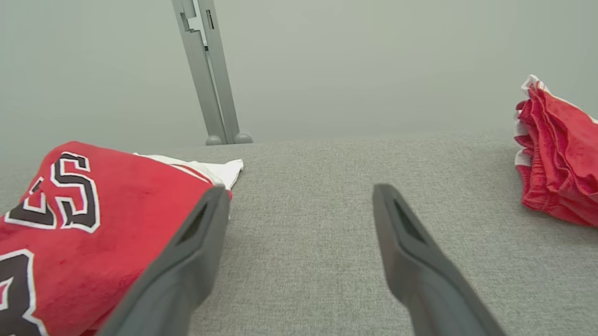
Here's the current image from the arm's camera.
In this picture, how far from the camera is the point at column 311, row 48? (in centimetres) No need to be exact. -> 72 centimeters
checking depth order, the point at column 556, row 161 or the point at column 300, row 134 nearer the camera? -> the point at column 556, row 161
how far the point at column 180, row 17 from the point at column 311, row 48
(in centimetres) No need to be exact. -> 27 centimeters
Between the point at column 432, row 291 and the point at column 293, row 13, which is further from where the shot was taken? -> the point at column 293, row 13
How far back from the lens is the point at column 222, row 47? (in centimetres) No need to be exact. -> 73 centimeters
